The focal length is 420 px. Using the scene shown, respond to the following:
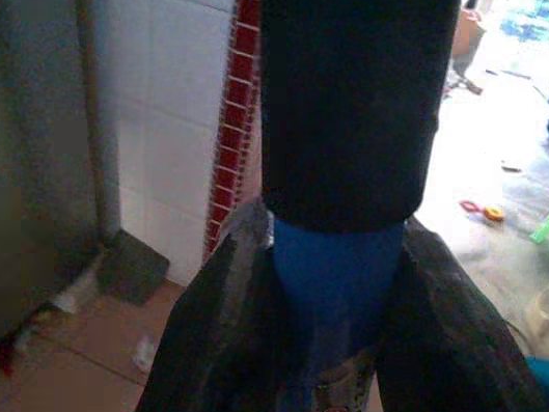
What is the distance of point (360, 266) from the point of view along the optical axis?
0.204 ft

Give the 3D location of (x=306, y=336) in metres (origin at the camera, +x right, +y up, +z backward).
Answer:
(0.006, -0.022, -0.071)

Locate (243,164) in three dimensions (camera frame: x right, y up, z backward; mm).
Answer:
(-63, 86, -874)

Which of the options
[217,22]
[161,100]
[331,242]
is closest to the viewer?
[331,242]

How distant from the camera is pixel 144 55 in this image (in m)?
0.86

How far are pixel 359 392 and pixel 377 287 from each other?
29mm

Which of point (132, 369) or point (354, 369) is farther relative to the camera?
point (132, 369)

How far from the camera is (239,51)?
0.77 metres

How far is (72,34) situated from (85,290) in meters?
0.57

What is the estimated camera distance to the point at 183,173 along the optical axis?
952 millimetres

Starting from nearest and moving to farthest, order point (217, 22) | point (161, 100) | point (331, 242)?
point (331, 242) < point (217, 22) < point (161, 100)

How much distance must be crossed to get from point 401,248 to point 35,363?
1037 mm

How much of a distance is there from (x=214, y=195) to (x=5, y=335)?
501 mm

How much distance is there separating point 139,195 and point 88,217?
125 mm

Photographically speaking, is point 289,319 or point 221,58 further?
point 221,58

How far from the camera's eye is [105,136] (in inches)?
38.49

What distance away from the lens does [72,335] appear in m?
0.96

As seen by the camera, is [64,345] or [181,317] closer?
[181,317]

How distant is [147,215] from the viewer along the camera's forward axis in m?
1.06

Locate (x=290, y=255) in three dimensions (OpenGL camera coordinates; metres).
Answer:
(0.003, -0.008, -0.064)

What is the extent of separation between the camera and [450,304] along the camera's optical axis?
6.1 centimetres

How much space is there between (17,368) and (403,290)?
41.05 inches

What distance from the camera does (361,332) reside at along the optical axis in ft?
0.23
